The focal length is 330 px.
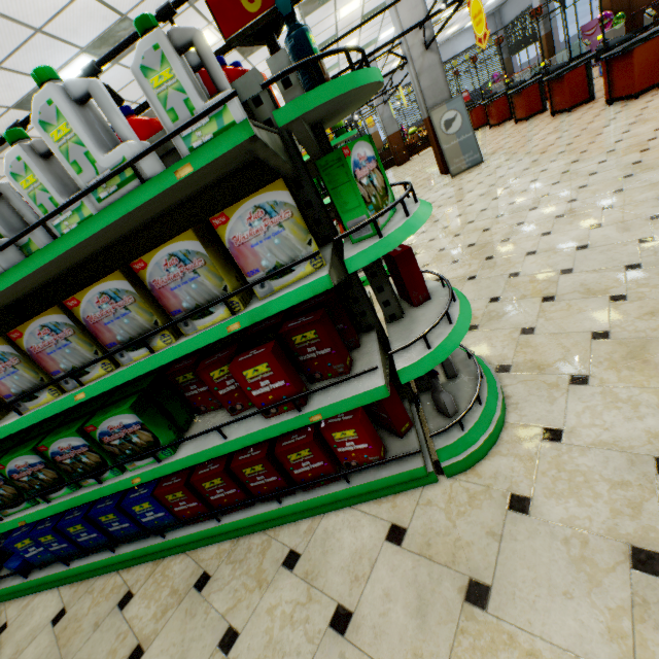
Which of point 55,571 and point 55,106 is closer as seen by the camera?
point 55,106

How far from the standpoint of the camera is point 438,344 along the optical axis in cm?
163

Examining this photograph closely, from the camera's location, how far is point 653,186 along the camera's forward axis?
345 centimetres

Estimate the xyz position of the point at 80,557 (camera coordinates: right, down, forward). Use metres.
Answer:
(-1.87, 1.72, 2.48)

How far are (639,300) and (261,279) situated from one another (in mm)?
2574

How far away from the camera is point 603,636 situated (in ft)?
3.65

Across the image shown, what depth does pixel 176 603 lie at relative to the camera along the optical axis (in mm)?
1964

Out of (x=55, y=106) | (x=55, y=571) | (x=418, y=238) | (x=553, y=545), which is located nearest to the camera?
(x=55, y=106)

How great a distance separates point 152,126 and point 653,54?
943cm

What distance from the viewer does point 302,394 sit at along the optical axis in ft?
5.35

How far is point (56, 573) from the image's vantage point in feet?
8.13

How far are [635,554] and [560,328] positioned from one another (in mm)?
1509

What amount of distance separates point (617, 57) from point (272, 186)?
944 cm

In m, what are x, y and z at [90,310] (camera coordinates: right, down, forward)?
(-1.08, -0.09, 1.49)

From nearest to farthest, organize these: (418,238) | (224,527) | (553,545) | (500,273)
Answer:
(553,545)
(224,527)
(500,273)
(418,238)

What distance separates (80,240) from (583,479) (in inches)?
93.7

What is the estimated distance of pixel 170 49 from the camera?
1166 mm

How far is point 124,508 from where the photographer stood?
85.8 inches

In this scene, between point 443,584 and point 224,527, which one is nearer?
point 443,584

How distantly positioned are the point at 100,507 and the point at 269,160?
250cm

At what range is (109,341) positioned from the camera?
156 cm

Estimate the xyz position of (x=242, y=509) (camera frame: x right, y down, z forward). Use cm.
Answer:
(-57, 117, 214)

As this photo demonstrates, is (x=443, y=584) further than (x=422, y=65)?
No
